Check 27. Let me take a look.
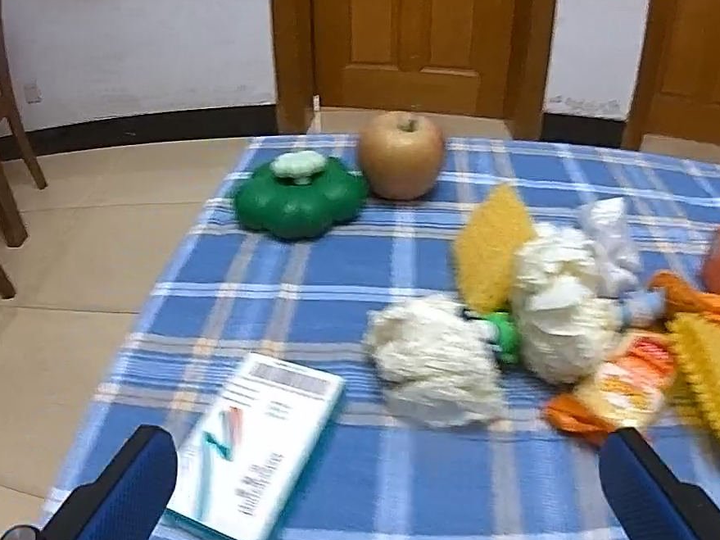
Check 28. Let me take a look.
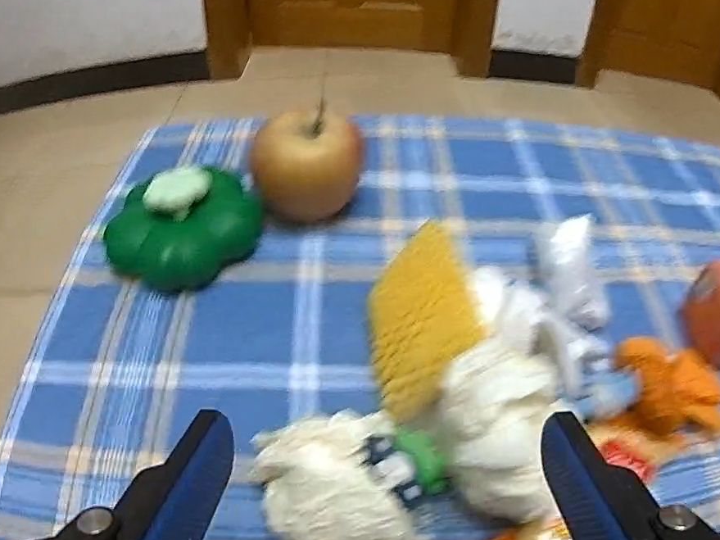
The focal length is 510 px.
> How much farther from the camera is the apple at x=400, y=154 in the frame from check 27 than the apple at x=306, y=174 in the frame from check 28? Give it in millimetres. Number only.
81
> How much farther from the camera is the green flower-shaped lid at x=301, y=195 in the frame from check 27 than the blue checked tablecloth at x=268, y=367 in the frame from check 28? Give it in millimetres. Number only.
105
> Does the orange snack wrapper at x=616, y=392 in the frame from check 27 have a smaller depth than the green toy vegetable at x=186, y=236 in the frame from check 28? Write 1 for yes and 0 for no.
1
